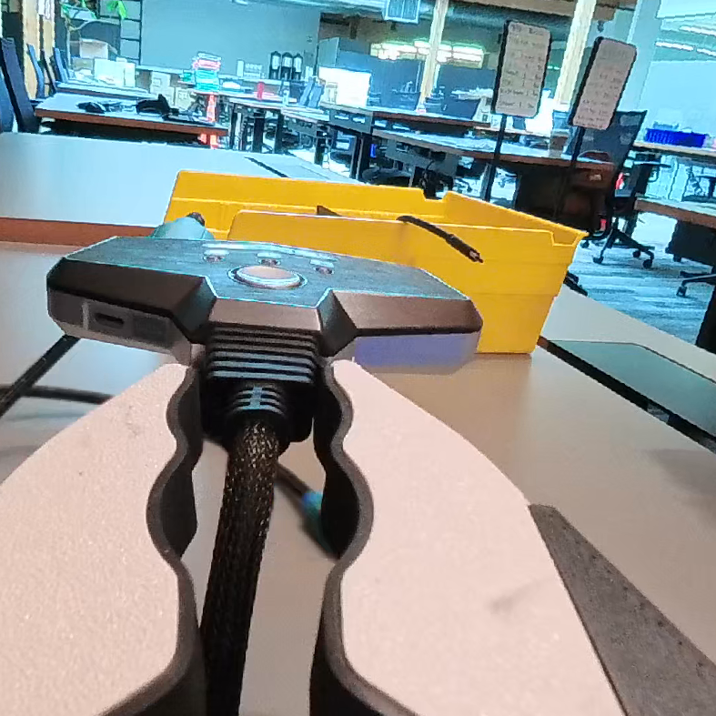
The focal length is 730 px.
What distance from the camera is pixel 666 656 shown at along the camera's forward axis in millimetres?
77

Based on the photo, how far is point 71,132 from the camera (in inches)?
120.00

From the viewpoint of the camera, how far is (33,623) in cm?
7.0

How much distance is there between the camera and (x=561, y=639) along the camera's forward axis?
3.03 inches

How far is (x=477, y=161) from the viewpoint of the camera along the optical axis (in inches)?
144.58
